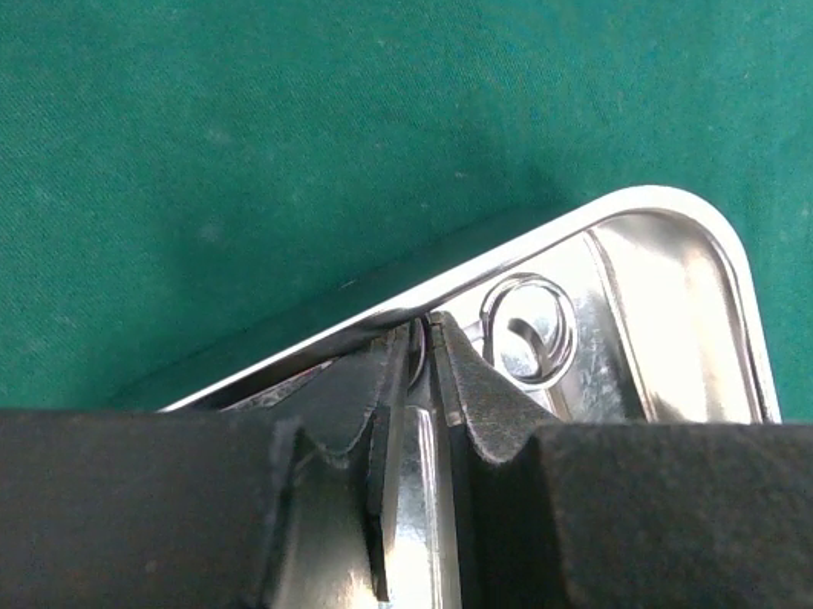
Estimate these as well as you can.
- Give the along-axis distance from the fingertip plane to the green cloth at <189, 126>. No need to be exact. Write numbers in words.
- two centimetres
- Relative to the gripper, is the green cloth at <189, 126> on the left? Write 1 for yes and 0 for no.
- 1
